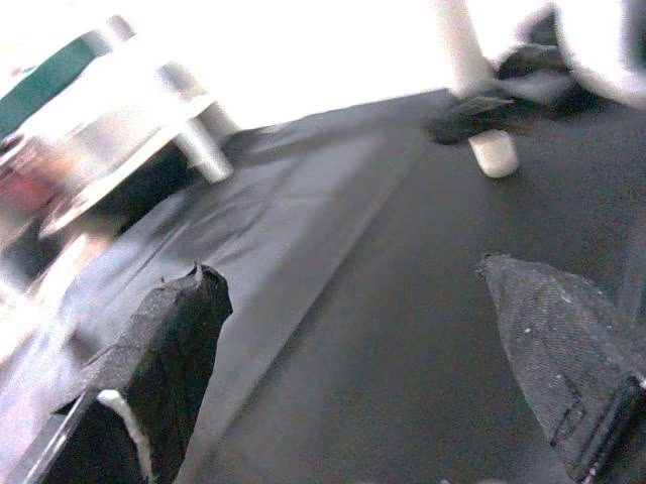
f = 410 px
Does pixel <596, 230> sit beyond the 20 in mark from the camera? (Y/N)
N
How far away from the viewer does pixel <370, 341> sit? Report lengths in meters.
about 0.289 m
